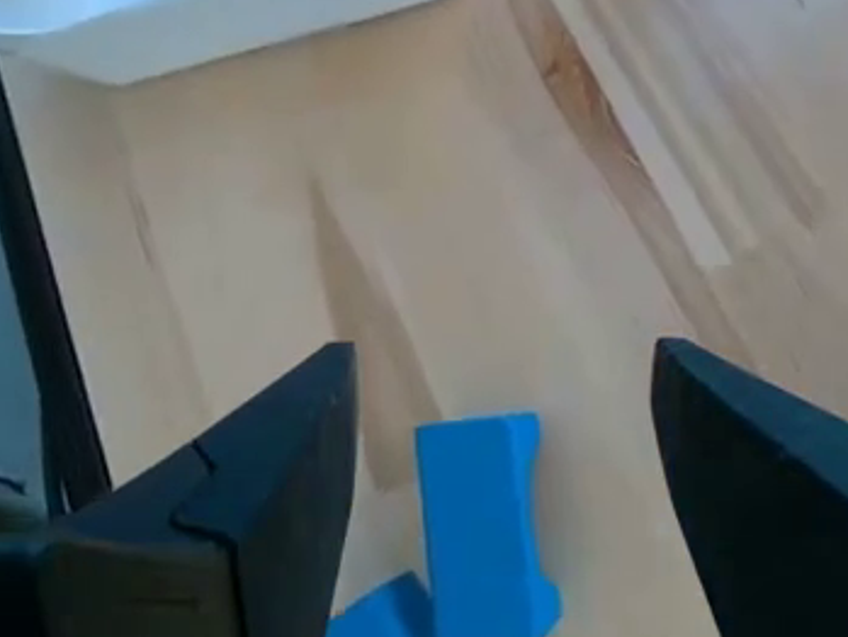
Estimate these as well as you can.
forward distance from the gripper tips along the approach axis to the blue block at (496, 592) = 0.07 metres
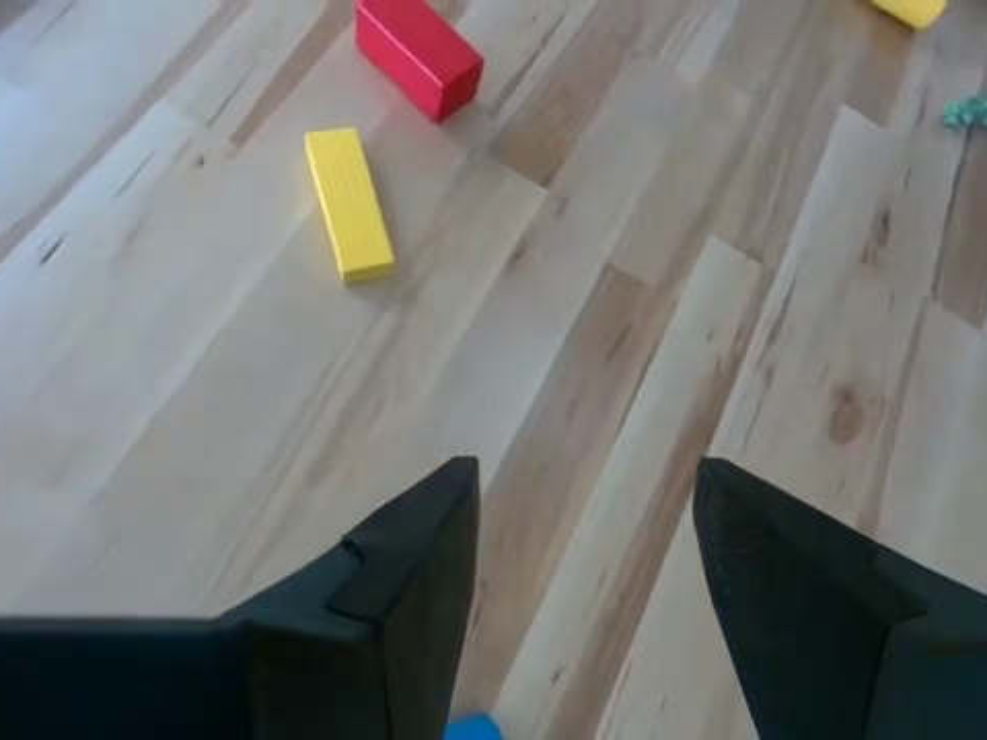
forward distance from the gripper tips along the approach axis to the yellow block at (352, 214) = 0.22 metres
